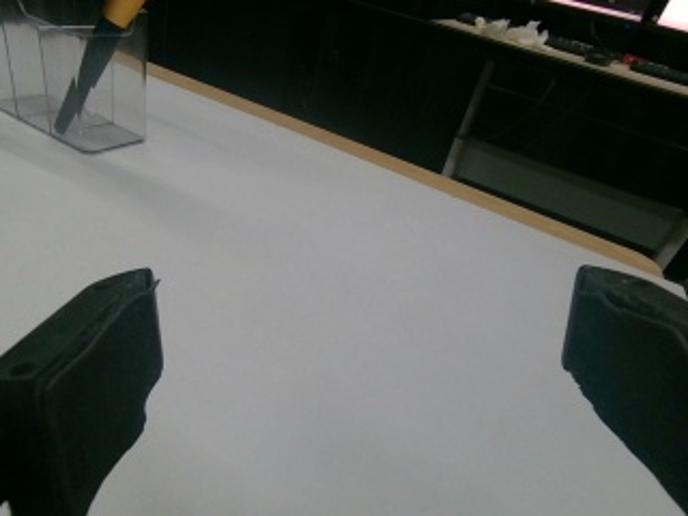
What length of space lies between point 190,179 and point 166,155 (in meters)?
0.045

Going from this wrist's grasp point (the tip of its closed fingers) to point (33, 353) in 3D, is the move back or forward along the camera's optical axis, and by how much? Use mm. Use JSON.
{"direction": "back", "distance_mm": 52}

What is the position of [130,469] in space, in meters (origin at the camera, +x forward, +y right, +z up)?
(0.159, -0.075, -0.074)

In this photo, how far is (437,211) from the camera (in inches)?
16.05

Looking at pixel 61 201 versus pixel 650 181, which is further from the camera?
pixel 650 181

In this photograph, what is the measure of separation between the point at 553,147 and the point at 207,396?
1.697m

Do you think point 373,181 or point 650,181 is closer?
point 373,181

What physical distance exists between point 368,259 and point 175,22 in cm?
165.1

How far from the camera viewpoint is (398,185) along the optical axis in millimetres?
434

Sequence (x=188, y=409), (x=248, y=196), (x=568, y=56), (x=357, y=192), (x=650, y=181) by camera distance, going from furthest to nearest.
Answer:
(x=650, y=181) > (x=568, y=56) > (x=357, y=192) > (x=248, y=196) > (x=188, y=409)

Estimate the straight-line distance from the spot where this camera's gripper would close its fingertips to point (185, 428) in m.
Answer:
0.110

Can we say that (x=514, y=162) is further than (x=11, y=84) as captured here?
Yes

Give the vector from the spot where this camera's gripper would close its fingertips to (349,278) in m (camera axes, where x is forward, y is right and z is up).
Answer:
(0.178, 0.000, -0.006)

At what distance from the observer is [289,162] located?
1.386 feet

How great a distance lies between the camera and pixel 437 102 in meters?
1.646

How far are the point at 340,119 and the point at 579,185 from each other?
877 millimetres

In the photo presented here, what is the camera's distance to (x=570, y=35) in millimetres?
1424

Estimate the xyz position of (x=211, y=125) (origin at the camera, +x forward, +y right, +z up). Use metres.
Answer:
(0.452, -0.130, 0.130)

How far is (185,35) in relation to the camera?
5.323 feet

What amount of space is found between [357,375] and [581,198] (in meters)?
1.678

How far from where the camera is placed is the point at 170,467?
164mm

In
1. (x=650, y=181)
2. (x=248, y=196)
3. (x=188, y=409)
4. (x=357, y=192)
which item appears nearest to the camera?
(x=188, y=409)

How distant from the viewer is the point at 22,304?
20.9 centimetres

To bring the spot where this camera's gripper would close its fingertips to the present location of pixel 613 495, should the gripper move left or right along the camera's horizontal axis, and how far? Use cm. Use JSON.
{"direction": "right", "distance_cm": 11.1}

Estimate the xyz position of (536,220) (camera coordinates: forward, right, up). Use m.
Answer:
(0.484, 0.195, 0.038)

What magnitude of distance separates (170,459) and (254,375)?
5.2 centimetres

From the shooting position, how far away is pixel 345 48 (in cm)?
161.0
